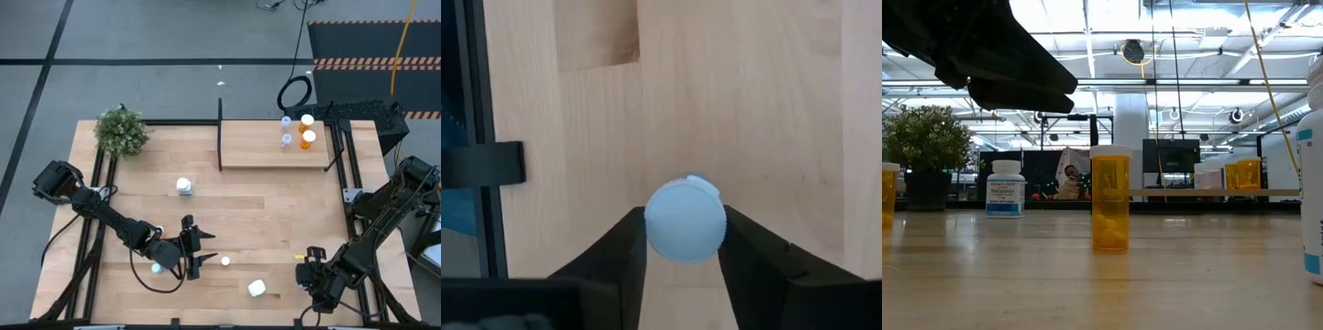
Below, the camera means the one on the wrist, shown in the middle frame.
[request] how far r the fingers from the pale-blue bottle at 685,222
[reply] 1.6 cm.
